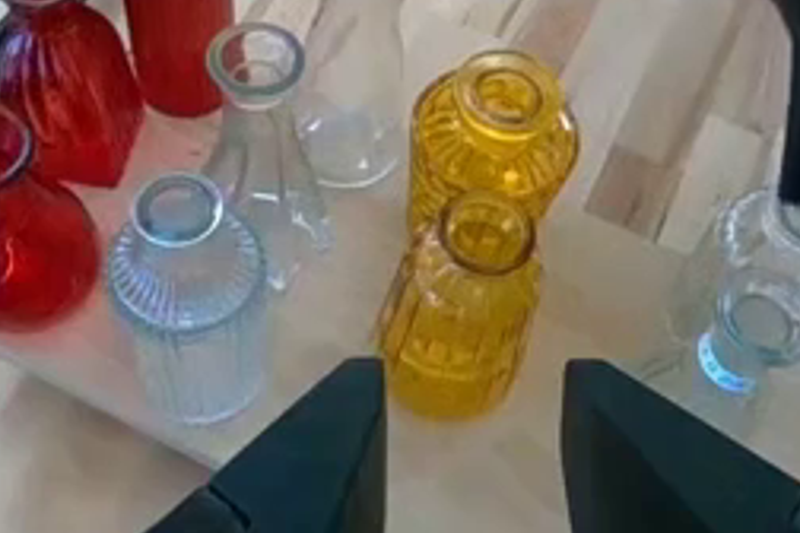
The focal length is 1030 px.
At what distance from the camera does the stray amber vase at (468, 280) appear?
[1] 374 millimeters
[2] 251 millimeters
1
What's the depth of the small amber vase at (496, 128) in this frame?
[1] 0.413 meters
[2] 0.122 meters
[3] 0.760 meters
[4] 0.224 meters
1
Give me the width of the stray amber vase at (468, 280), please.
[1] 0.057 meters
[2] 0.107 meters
1
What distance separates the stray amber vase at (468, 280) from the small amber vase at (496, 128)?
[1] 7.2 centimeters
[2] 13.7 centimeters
1
